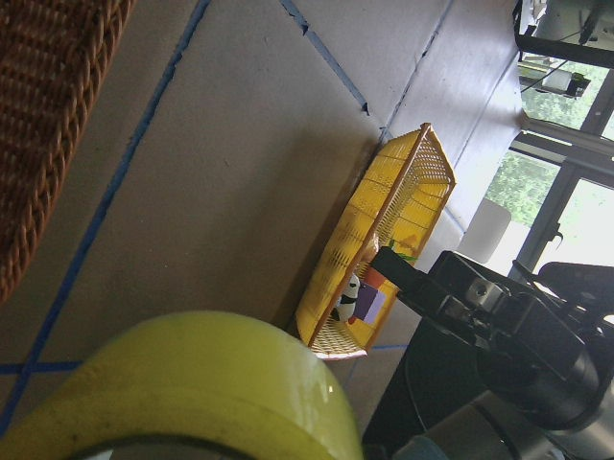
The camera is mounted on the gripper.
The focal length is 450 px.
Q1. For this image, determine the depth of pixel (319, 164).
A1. 0.599 m

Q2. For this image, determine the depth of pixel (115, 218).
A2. 0.383 m

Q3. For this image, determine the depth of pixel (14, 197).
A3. 0.257 m

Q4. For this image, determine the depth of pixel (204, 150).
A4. 0.430 m

